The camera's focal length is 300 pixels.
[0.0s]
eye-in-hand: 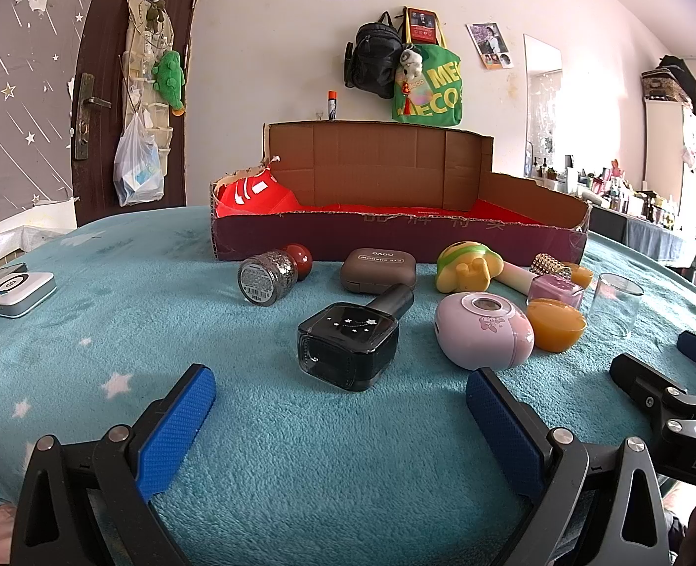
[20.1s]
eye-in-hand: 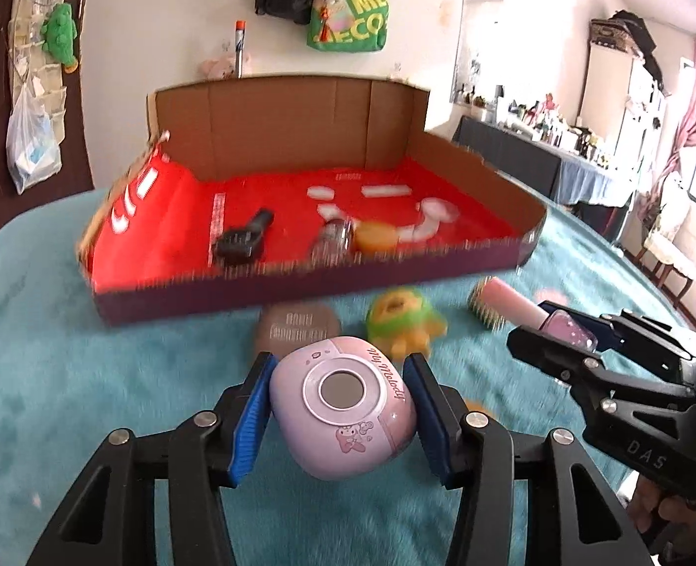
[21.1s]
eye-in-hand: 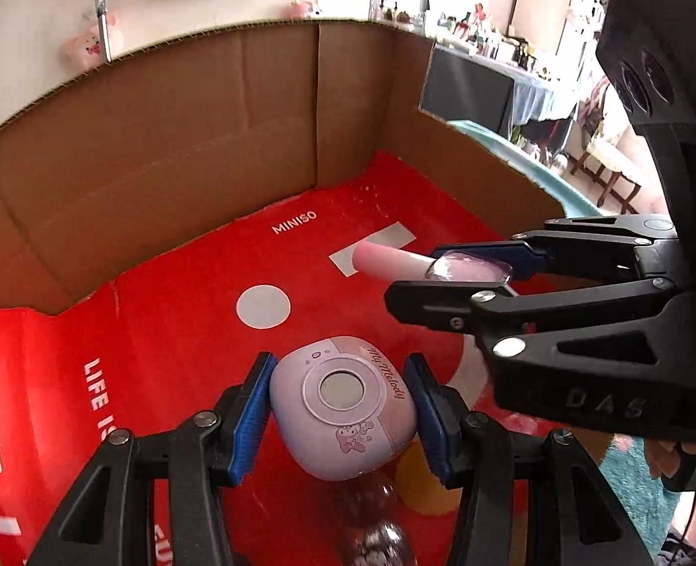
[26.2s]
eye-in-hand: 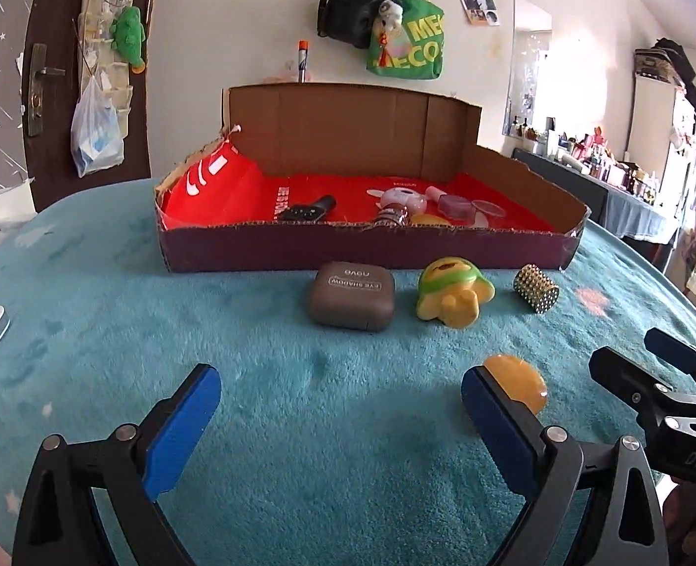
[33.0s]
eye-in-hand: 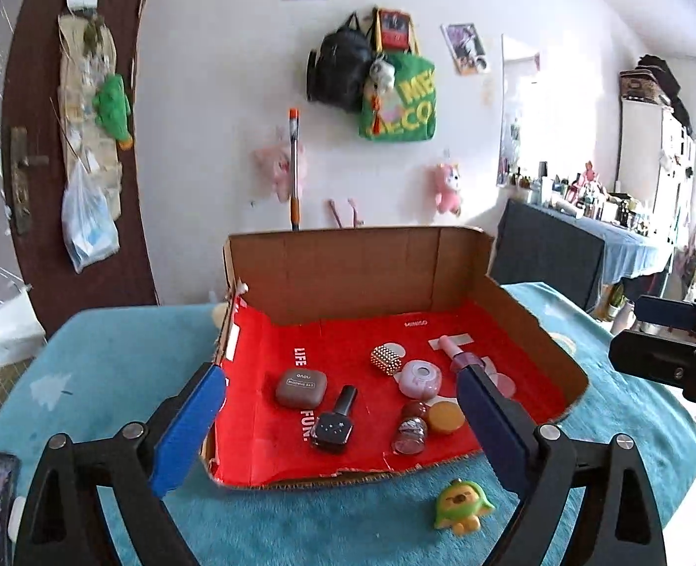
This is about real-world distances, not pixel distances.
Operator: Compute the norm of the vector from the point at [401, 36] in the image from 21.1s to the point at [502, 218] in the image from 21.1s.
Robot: About 14.8 centimetres
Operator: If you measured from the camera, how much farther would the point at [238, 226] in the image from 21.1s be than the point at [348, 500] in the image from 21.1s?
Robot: About 10.7 centimetres
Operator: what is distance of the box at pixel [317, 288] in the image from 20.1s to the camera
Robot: About 19.2 centimetres
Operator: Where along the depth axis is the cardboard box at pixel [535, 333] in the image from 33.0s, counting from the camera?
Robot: About 31.1 centimetres
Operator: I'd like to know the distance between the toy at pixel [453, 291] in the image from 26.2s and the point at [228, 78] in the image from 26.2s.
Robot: About 132.2 centimetres
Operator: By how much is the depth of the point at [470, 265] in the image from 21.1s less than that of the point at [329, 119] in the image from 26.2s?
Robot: 24.4 centimetres
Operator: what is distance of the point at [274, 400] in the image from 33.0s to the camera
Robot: About 29.3 centimetres
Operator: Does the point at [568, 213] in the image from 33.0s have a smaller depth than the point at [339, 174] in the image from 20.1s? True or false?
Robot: False
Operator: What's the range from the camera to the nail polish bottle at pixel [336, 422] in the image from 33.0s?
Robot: About 25.4 centimetres
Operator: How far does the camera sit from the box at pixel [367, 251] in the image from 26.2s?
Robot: About 20.3 centimetres
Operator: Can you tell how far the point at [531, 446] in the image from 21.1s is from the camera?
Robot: About 6.6 centimetres
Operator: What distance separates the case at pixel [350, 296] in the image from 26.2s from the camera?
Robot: About 16.3 centimetres
